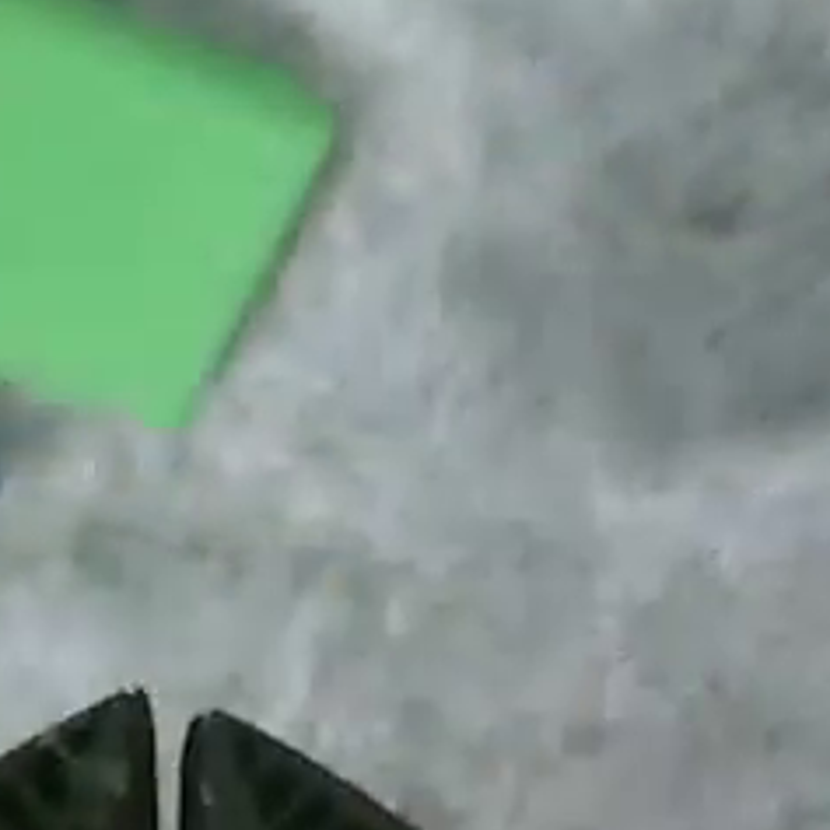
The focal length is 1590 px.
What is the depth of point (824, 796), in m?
0.18
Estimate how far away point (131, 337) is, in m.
0.15
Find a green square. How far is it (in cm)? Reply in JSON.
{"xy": [96, 180], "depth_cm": 13.8}
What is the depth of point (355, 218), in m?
0.15
